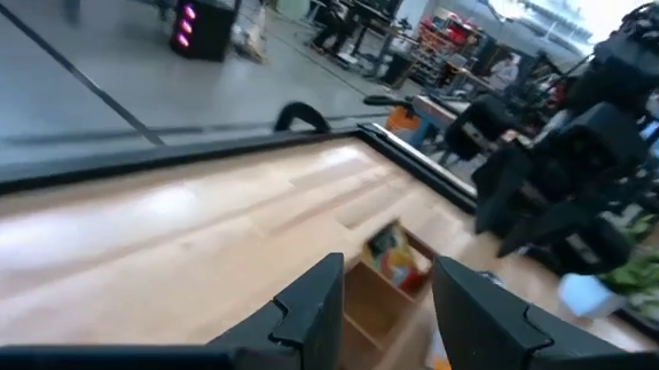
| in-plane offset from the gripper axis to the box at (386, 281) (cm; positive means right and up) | 1.2, -13.1 |
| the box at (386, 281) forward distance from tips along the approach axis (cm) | 21.6 |
